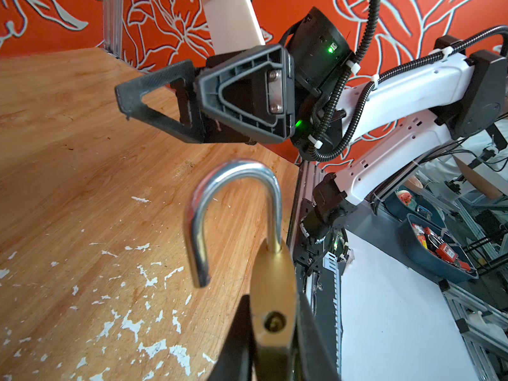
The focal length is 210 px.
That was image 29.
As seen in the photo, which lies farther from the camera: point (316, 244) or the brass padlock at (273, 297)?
point (316, 244)

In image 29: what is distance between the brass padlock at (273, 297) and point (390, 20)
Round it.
approx. 69 cm

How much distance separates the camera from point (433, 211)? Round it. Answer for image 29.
approx. 85 cm

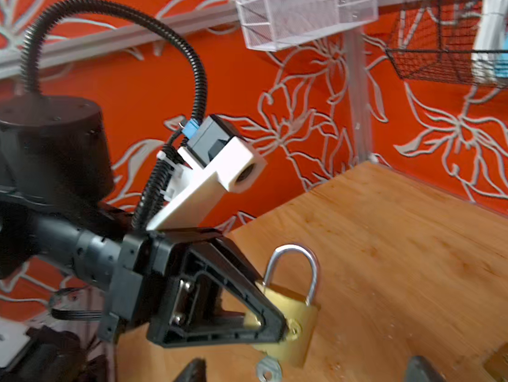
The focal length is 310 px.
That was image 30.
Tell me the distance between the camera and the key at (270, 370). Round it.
approx. 21 cm

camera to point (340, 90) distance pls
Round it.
approx. 83 cm

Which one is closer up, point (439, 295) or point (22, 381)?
point (22, 381)

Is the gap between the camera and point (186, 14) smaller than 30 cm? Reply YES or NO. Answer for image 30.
NO

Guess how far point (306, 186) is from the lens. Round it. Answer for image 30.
approx. 88 cm

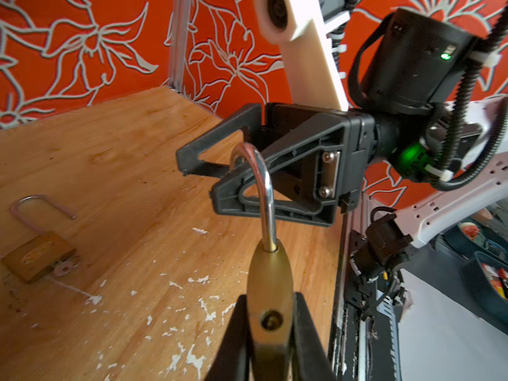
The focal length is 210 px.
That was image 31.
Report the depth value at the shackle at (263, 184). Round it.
approx. 8 cm

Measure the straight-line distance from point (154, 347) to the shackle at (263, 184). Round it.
approx. 32 cm

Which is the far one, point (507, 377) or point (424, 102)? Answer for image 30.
point (424, 102)

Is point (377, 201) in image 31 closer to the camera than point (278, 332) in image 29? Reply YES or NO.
NO

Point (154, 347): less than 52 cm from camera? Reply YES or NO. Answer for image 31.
YES

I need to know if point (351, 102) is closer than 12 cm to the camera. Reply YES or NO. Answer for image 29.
NO

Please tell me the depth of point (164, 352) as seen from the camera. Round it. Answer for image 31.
approx. 30 cm

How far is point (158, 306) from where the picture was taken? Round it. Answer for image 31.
approx. 33 cm

